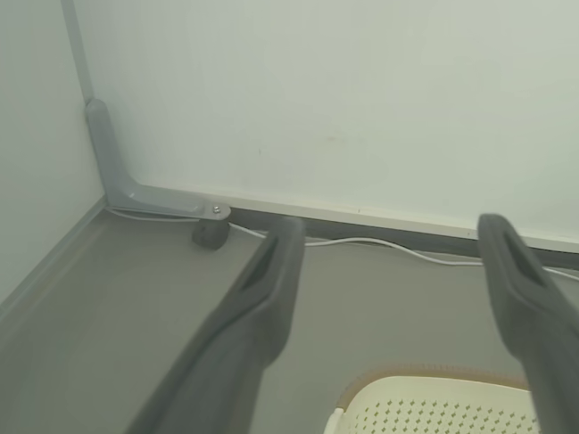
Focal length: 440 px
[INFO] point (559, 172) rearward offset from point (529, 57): 10 centimetres.
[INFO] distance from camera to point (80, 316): 74 centimetres.
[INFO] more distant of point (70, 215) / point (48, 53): Point (70, 215).
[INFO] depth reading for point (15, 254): 68 centimetres.
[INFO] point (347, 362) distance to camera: 65 centimetres.
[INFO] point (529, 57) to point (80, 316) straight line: 78 centimetres.
